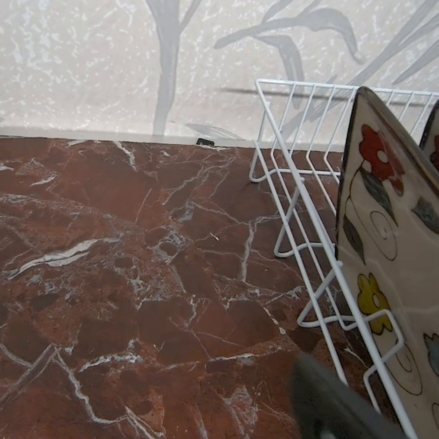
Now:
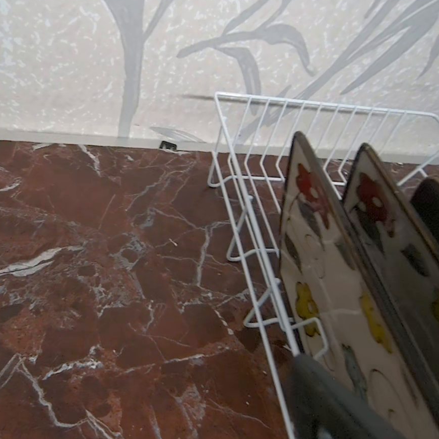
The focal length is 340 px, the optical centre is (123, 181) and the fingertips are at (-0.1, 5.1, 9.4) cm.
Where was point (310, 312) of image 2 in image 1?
[377, 306]
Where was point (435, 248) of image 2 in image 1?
out of view
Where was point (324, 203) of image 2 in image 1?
[398, 165]
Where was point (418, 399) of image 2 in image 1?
out of view
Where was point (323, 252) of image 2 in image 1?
[395, 226]
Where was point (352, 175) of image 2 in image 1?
[425, 139]
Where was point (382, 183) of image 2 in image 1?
out of view
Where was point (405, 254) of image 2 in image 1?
out of view
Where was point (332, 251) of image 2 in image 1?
[408, 220]
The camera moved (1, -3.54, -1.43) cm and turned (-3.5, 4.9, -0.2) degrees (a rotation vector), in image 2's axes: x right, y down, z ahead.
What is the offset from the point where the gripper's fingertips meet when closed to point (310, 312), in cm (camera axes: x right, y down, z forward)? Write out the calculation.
In image 1: (377, 306)
Lens distortion: small
With the camera's turn undone = (377, 306) rotated by (3.5, -4.9, 0.2) degrees = (330, 277)
Parallax in y = 277 - 312 = -35 px
Pixels from centre = 277 - 181 = 96 px
Depth = (focal length · move down - pixels from centre · move ahead) / parallax = (340 · (-3.54) - 96 · (-1.43)) / (-35) = (-1203.6 - (-137.28)) / (-35) = -1066.32 / (-35) = 30.5 cm
Right of the camera ≈ 16.8 cm
Down from the camera ≈ 11.1 cm
Offset = (right, down, depth) - fingertips = (16.8, 11.1, 30.5) - (-0.1, 5.1, 9.4) = (16.9, 6.0, 21.1) cm
Between the fingers? no
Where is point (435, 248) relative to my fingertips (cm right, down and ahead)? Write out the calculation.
In image 1: out of view, so can't triangulate
Depth ≈ 18.7 cm
Right of the camera ≈ 17.2 cm
Down from the camera ≈ 3.5 cm
Offset = (right, down, depth) - fingertips = (17.2, 3.5, 18.7) - (-0.1, 5.1, 9.4) = (17.3, -1.6, 9.3) cm
Between the fingers? no
